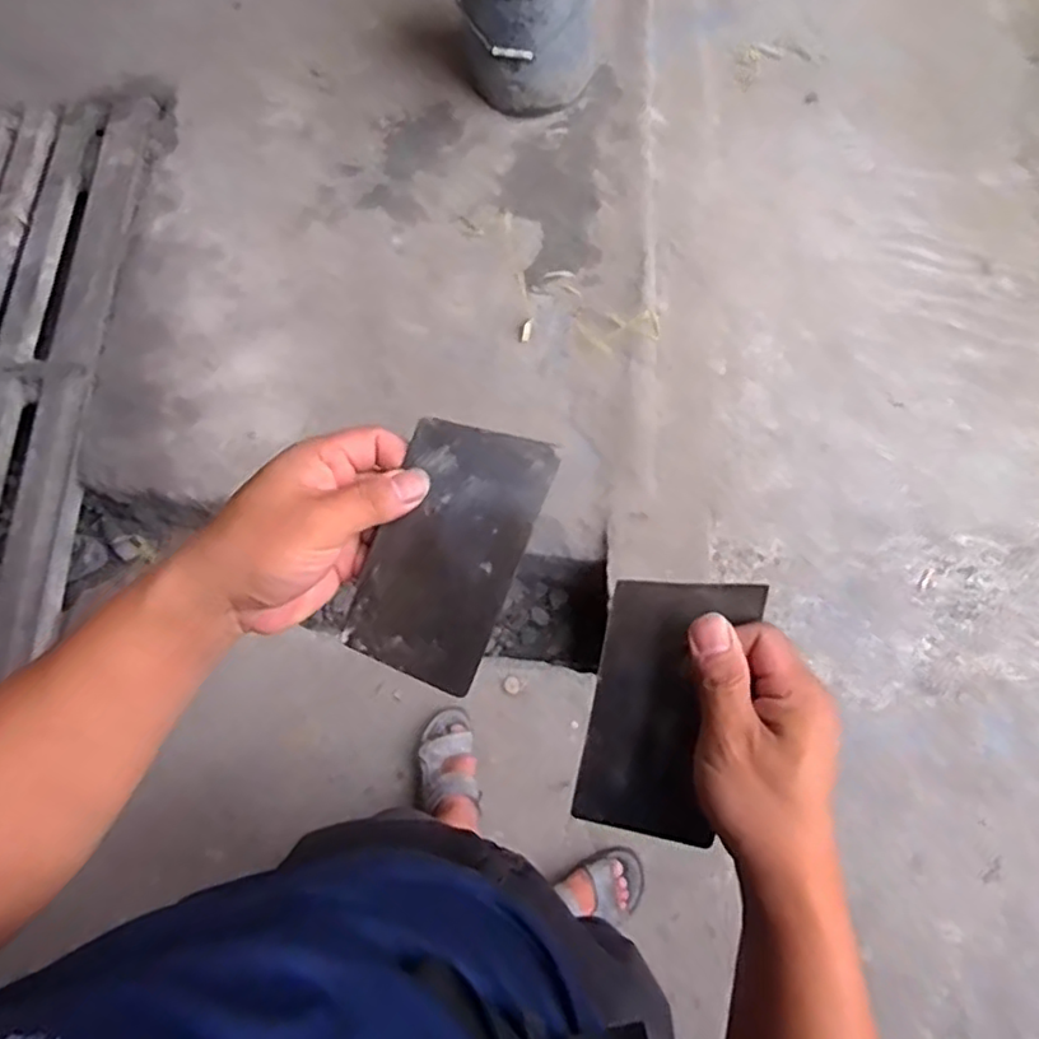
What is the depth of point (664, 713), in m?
0.378
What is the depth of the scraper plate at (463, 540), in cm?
37.9
